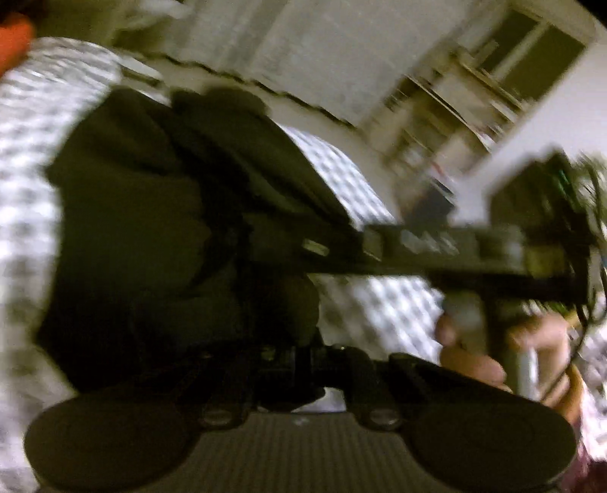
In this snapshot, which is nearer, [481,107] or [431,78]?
[481,107]

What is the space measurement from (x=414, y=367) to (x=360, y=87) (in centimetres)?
217.0

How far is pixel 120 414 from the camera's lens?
0.057 metres

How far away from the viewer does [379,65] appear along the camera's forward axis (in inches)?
62.37

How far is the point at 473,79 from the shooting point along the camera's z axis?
156.2 cm

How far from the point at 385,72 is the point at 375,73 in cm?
8.7

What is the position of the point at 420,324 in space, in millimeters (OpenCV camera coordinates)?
(137, 63, 298)

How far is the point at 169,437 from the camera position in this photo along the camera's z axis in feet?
0.174

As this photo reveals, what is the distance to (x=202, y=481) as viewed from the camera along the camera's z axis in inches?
1.66

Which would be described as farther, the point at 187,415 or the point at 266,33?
the point at 266,33

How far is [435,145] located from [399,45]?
79.3 centimetres

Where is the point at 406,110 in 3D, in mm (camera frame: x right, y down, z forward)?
(816, -1211, 1831)

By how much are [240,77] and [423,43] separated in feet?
4.450

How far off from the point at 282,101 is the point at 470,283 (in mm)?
1941

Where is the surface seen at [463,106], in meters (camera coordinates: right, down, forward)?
(1.259, -1.253, 1.669)

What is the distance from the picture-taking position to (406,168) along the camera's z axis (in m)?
1.792

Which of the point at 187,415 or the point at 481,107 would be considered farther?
the point at 481,107

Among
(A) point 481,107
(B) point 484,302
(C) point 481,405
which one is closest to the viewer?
(C) point 481,405

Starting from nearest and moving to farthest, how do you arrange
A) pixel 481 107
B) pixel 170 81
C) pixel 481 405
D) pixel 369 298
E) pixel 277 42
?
pixel 481 405
pixel 369 298
pixel 170 81
pixel 277 42
pixel 481 107

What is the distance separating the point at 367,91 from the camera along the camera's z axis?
69.68 inches

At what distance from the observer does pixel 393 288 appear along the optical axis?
30.7cm

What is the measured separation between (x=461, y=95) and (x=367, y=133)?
2.893 feet

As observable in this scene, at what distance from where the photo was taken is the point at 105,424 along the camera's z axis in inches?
2.03
